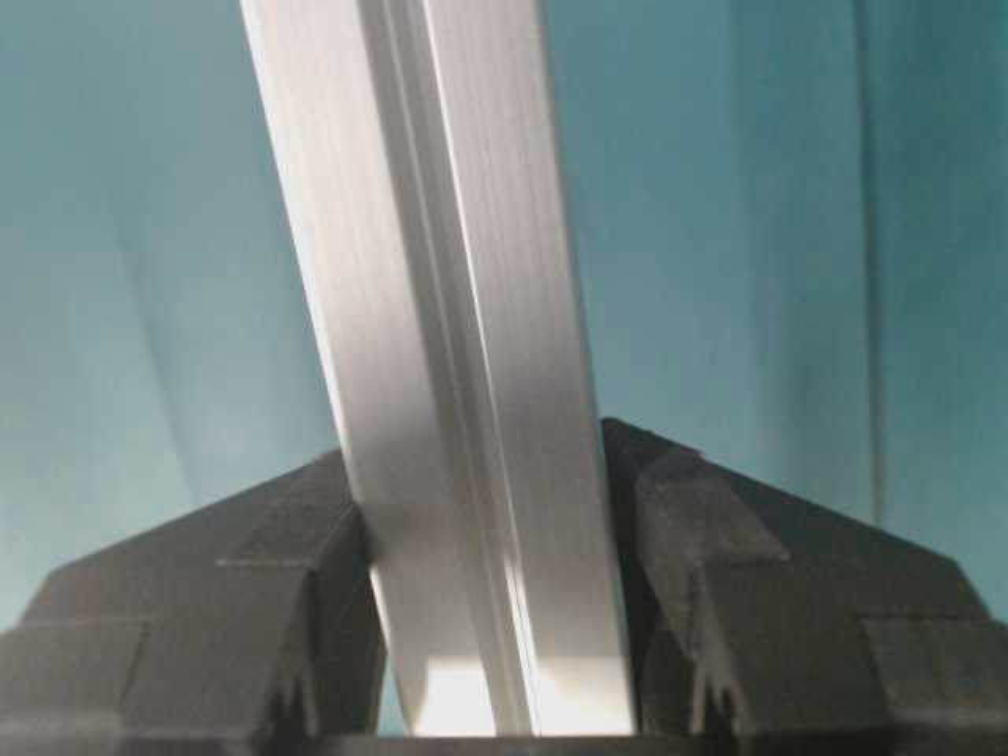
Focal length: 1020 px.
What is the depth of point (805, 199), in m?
0.449
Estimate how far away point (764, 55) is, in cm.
43.0
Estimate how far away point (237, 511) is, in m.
0.108
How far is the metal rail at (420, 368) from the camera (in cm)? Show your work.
Physical span ≈ 3.0 cm
Endpoints: (328, 381), (584, 345)
Apparent span = sqrt((584 - 328)^2 + (381 - 345)^2) = 259 px
Depth = focal length * physical span / apparent span = 1020 * 3.0 / 259 = 11.8 cm
